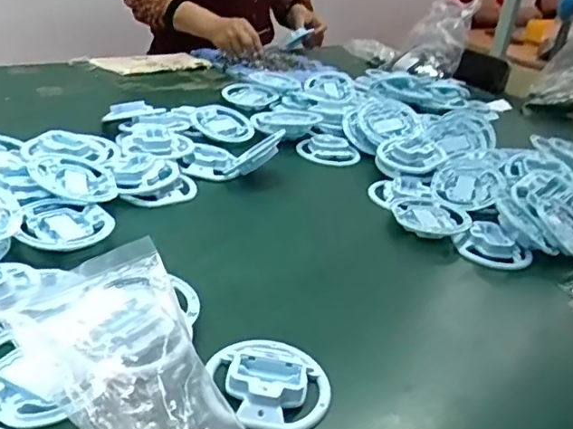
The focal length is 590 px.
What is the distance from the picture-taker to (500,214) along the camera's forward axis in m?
0.781

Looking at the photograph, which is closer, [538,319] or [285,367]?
[285,367]

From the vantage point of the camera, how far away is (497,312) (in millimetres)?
696

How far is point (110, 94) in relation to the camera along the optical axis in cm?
113.6

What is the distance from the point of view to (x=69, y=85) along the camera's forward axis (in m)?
1.117

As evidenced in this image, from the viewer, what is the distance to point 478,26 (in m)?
2.685

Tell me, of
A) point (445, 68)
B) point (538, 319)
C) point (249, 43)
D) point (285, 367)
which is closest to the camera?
point (285, 367)

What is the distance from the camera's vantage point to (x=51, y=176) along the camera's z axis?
715 millimetres

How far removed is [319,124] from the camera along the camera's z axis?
1.071 metres

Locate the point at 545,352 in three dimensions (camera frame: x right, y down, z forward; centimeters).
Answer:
(27.3, 14.6, 62.3)

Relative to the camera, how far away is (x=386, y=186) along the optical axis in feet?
2.916

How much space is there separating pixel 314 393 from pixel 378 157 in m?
0.521

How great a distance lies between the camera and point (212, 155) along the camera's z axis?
878 mm

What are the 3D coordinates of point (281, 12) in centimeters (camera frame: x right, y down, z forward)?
(-1.6, -59.6, 174.2)

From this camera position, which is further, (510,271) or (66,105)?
(66,105)

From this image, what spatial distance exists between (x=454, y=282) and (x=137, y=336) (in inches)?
17.07

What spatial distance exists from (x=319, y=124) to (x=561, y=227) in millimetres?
452

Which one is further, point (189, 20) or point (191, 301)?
point (189, 20)

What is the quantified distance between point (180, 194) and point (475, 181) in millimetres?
441

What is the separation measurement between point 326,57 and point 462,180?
0.890m

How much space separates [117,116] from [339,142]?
0.368 meters

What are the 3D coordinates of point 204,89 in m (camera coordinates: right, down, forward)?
(-0.179, -0.272, 1.280)

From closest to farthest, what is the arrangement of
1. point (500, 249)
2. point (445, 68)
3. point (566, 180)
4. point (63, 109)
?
point (500, 249)
point (566, 180)
point (63, 109)
point (445, 68)
